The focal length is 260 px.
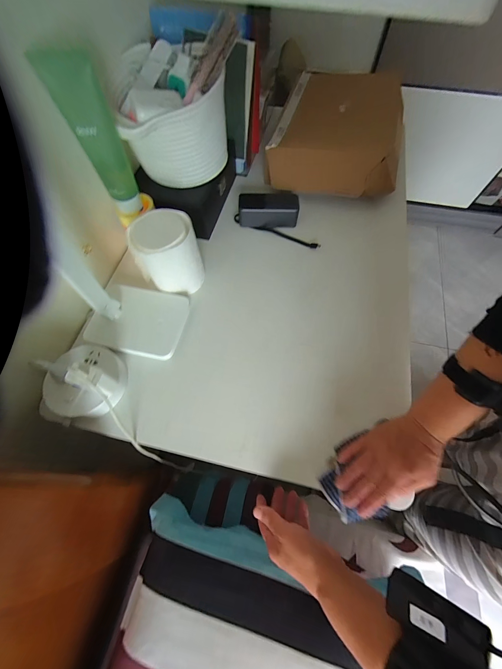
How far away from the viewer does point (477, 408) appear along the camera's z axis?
1.057 feet

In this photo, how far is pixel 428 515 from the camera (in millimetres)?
459

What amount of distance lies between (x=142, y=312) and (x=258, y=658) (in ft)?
1.65

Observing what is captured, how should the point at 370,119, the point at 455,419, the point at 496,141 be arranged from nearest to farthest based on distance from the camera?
1. the point at 455,419
2. the point at 370,119
3. the point at 496,141

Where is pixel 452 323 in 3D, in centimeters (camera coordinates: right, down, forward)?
(110.5, -6.0, 145.1)

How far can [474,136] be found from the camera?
3.943ft

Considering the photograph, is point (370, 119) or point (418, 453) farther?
point (370, 119)

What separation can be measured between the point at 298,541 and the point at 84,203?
60.3cm

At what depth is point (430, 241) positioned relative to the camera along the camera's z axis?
1587mm

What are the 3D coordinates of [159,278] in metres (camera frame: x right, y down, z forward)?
(-0.164, -0.101, 0.475)

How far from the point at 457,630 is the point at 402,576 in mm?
44

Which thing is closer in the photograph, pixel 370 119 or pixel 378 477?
pixel 378 477

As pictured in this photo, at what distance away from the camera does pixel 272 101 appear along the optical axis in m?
0.80

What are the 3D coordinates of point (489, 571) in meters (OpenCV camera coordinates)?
(0.356, 0.354, 0.395)

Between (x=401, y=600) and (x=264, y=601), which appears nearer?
(x=401, y=600)

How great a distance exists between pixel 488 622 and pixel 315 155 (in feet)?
3.27

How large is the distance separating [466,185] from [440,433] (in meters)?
1.73

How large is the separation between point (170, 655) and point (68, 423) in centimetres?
32.5

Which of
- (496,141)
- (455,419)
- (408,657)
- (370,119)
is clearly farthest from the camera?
(496,141)

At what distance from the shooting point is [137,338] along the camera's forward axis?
464 millimetres

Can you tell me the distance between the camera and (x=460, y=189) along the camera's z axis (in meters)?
1.47

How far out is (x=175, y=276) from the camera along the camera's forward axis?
47.3 centimetres

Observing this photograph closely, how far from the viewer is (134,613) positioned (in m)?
0.35
